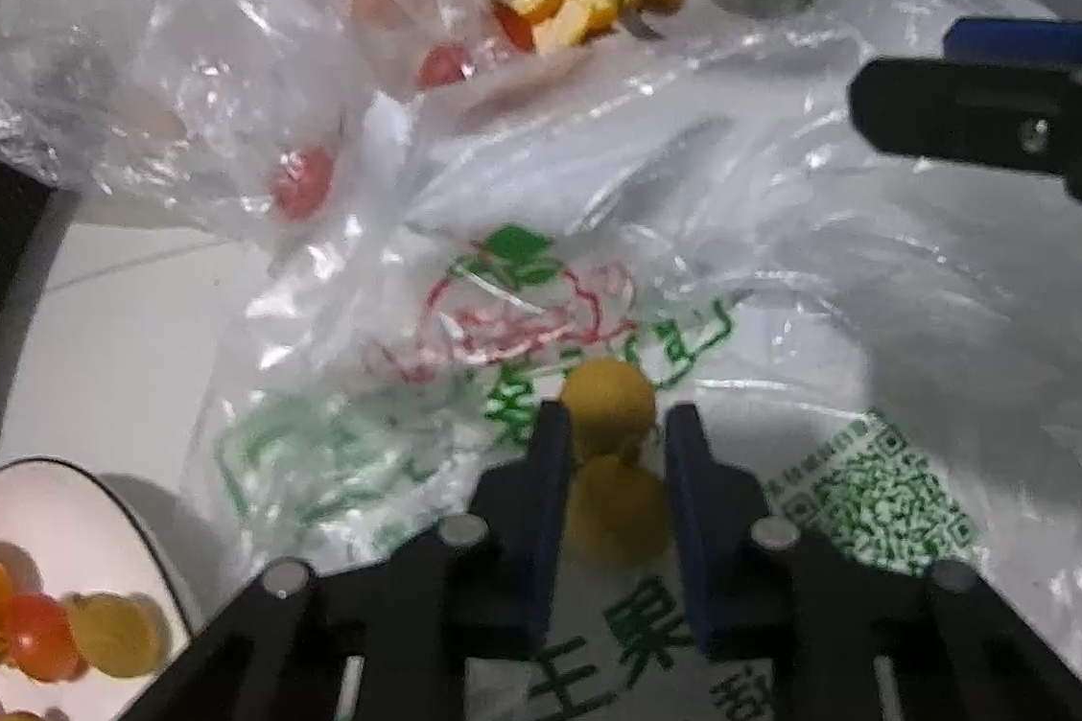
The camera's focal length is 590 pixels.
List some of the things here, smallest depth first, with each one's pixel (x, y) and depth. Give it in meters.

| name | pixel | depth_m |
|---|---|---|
| red cherry tomato | [303, 178] | 0.197 |
| red cherry tomato | [446, 64] | 0.221 |

